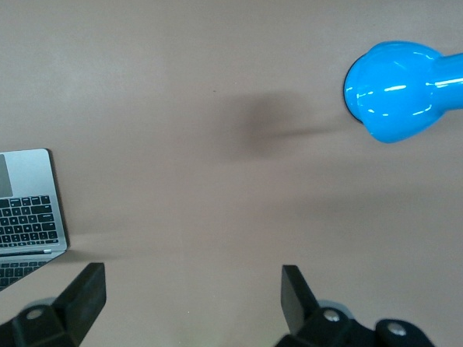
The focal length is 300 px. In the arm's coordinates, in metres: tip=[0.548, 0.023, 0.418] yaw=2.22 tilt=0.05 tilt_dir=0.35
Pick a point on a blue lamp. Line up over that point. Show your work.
Blue lamp: at (403, 84)
Going straight down, the gripper lands at: (211, 157)
Error right in the picture ≈ 0.213 m
Error up in the picture ≈ 0.114 m
Picture right, in the arm's axes = (cos(yaw), sin(yaw)) = (cos(2.22), sin(2.22)) = (-0.605, 0.797)
Picture up, in the arm's axes = (-sin(yaw), cos(yaw)) = (-0.797, -0.605)
Move = error right × picture right + error up × picture up = 0.213 × (-0.605, 0.797) + 0.114 × (-0.797, -0.605) = (-0.220, 0.101) m
Target = tip + move = (0.548, 0.023) + (-0.220, 0.101) = (0.328, 0.124) m
Length of the move = √((-0.220)² + 0.101²) = 0.242 m
Lined up before the move (within 0.02 m)? 0.242 ≥ 0.02, so no
